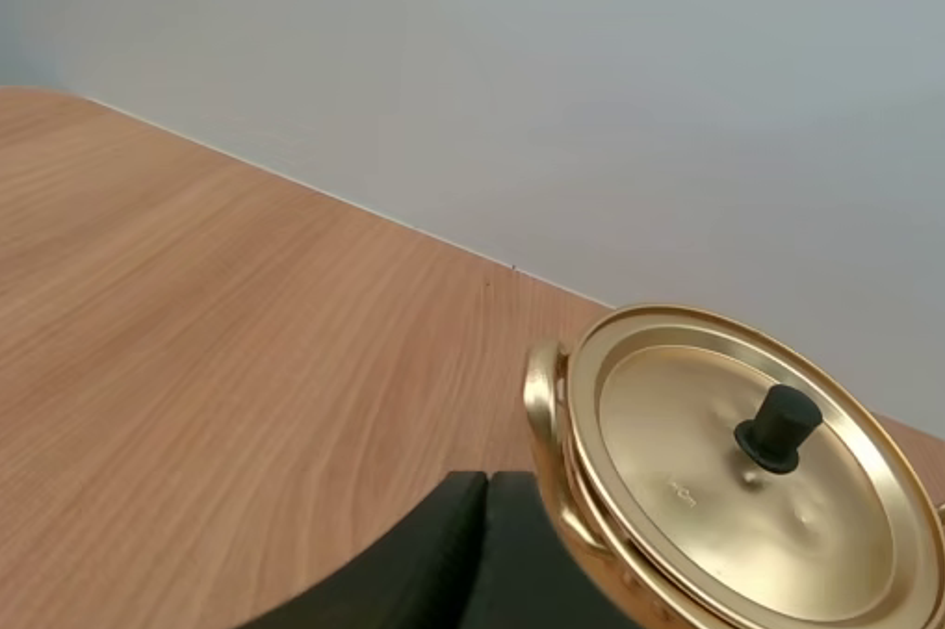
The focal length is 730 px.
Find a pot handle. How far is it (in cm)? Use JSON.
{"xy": [546, 359], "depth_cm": 26.7}
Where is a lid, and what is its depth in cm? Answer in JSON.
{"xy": [732, 461], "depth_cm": 26.5}
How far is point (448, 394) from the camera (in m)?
0.358
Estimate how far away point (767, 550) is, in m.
0.241
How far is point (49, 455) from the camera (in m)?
0.250
